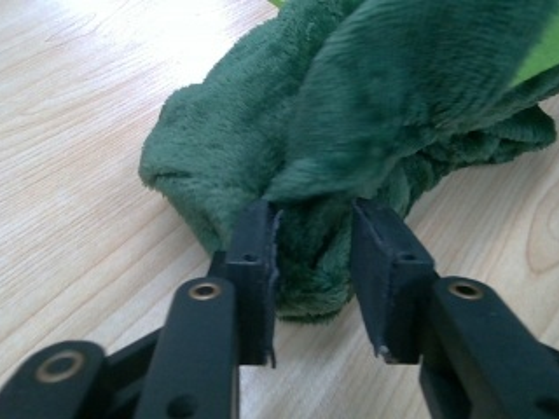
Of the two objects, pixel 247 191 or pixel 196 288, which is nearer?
pixel 196 288

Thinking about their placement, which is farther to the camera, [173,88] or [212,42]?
[212,42]

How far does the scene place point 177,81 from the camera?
204 millimetres

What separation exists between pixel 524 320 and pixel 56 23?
0.293 m

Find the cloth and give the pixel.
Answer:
[392,95]

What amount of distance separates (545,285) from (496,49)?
0.306 ft

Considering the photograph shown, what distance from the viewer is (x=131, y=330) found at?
0.134m

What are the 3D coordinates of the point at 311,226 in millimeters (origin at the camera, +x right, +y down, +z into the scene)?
(9, 4, 101)

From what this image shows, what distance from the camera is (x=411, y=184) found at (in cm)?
15.0

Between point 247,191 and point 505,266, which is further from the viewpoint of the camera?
point 505,266

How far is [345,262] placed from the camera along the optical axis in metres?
0.102

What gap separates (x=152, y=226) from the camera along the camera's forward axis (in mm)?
156

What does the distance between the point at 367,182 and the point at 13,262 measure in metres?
0.140

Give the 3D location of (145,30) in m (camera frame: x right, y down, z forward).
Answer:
(-0.081, -0.109, 0.229)

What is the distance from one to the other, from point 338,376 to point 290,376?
1.6cm

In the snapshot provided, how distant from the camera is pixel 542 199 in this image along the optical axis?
162 mm

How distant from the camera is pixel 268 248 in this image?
0.273ft

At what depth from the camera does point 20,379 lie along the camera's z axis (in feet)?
0.173
